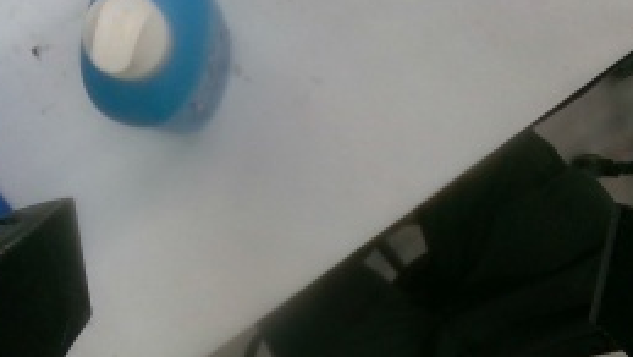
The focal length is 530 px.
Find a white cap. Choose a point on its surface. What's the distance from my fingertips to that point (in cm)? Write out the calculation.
Where the fingertips would meet: at (331, 236), depth ~ 11.4 cm
White cap: at (125, 23), depth ~ 19.8 cm
Forward = object depth - fingertip depth = 19.8 - 11.4 = 8.4 cm
Right of the fingertips ~ -7.0 cm
Down from the fingertips ~ -7.4 cm
Distance = sqrt(forward**2 + right**2 + down**2) = sqrt(8.4**2 + (-7.0)**2 + (-7.4)**2) = 13.2 cm
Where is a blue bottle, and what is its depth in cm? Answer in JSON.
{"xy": [155, 45], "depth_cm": 20.4}
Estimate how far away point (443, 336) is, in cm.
54.2
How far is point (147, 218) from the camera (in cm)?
40.1
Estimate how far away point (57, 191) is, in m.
0.394
